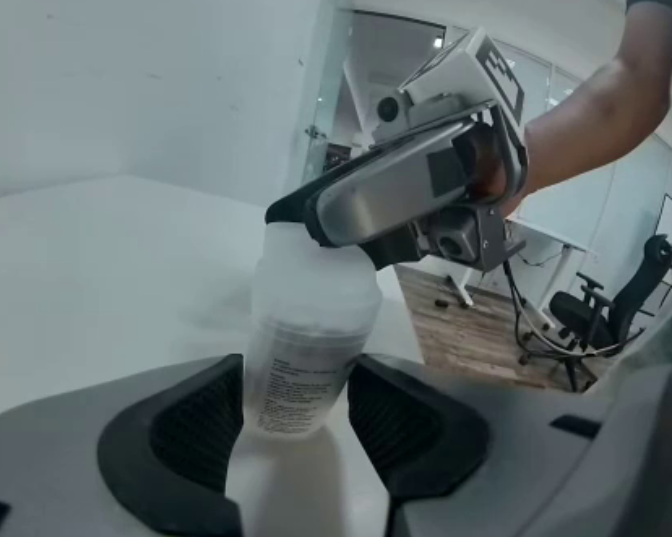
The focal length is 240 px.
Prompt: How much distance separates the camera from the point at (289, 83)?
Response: 1086 millimetres.

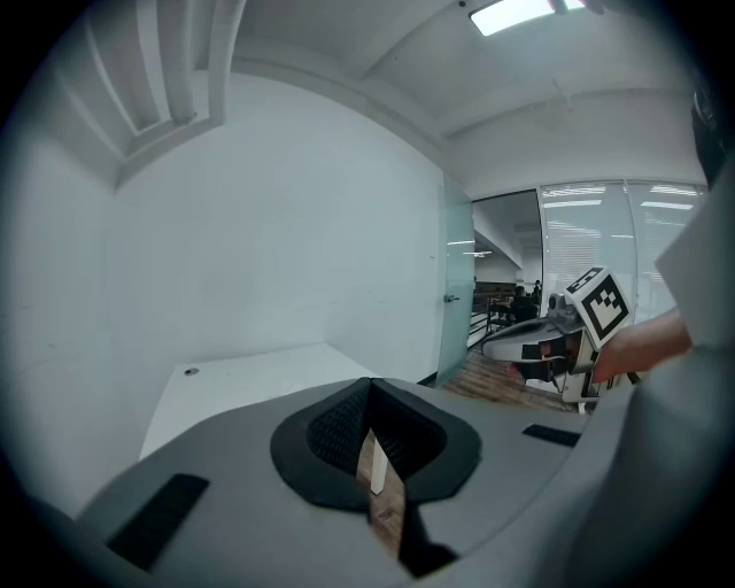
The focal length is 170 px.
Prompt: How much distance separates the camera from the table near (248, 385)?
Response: 514 millimetres.

